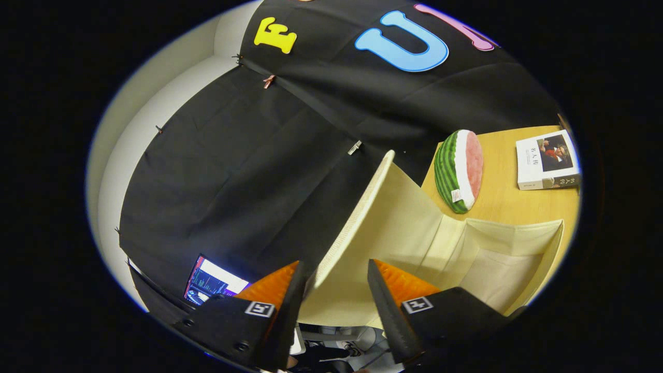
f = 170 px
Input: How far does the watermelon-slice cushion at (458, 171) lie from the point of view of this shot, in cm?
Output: Maybe 35.6 cm.
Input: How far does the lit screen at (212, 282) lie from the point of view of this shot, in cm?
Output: Maybe 53.2 cm.
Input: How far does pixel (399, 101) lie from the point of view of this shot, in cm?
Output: Maybe 61.4 cm.
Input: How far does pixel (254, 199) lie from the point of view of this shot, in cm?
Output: Maybe 80.0 cm.
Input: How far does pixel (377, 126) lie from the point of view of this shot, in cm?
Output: Maybe 80.5 cm.
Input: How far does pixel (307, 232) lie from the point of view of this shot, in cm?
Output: Maybe 86.3 cm.
